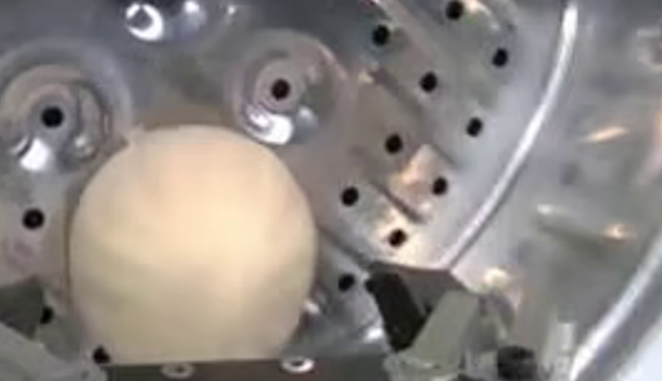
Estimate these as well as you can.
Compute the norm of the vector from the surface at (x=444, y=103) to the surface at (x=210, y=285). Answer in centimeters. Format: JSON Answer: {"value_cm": 10.1}
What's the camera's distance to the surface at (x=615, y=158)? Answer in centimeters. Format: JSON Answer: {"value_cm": 26.2}
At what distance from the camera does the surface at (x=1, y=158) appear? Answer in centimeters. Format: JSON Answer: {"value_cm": 23.3}
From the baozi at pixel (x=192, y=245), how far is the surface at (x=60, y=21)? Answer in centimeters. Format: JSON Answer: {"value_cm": 7.7}
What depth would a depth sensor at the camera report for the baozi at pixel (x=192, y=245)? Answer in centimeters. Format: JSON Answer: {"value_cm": 24.2}
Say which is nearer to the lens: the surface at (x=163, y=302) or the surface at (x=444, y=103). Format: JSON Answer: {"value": "surface at (x=163, y=302)"}
